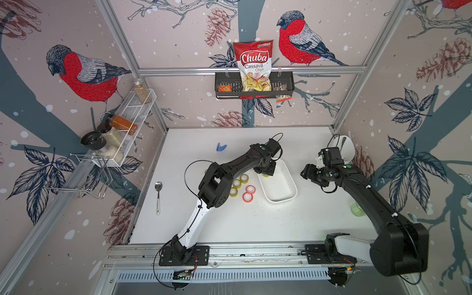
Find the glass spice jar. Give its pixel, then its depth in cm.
(144, 97), 86.7 cm
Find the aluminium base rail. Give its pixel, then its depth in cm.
(117, 255), 76.6 cm
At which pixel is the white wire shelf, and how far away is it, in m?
(122, 138), 0.685 m
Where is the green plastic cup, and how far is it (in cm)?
(356, 210), 82.8 cm
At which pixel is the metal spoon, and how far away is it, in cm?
(158, 184), 94.3 cm
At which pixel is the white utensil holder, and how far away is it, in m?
(345, 144), 0.963 m
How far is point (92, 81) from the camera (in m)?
0.69
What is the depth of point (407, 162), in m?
0.74
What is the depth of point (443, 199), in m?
0.61
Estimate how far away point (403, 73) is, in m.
0.76
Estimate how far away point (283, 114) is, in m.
1.22
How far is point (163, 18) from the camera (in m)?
0.79
